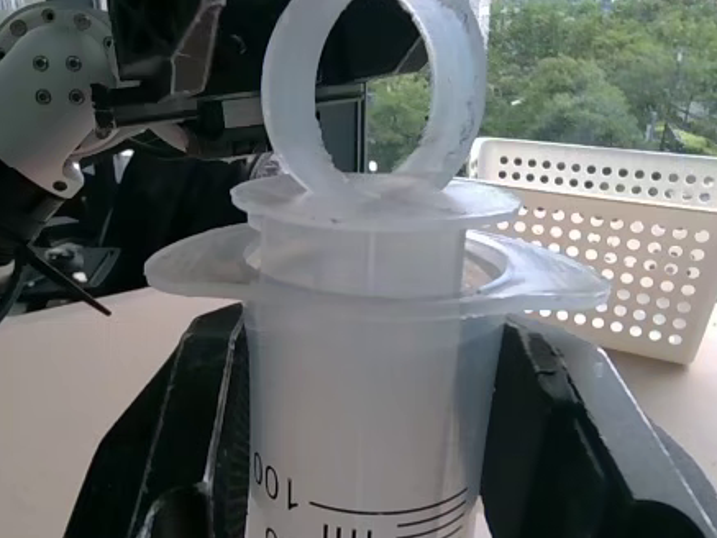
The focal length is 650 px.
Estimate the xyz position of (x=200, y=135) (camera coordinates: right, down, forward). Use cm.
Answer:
(-4.4, -3.7, 17.9)

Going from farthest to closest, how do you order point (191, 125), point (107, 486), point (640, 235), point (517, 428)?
point (640, 235)
point (191, 125)
point (517, 428)
point (107, 486)

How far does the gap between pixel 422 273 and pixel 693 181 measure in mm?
523

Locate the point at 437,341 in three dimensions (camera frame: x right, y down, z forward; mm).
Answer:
(9, 9, 78)

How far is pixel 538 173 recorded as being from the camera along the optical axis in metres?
0.621

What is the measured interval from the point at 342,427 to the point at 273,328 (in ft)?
0.049

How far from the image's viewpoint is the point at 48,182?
0.804 feet

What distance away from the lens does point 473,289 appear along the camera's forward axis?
83 millimetres

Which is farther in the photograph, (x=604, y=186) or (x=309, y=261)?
(x=604, y=186)

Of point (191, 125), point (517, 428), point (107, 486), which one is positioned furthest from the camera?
point (191, 125)

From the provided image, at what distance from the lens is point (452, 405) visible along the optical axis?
8.1cm

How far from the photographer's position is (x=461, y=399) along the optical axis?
3.22 inches

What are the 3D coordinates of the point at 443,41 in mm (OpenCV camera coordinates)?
(10, -27, 79)

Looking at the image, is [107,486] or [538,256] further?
[538,256]

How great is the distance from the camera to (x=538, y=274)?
91 mm

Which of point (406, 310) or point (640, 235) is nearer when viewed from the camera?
point (406, 310)

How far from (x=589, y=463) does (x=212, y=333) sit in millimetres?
46

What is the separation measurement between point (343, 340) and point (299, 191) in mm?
21

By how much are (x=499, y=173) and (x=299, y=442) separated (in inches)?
23.06

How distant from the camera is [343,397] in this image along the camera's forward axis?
7.9 centimetres

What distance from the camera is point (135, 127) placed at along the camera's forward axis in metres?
0.166

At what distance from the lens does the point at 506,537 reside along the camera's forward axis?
0.083 metres
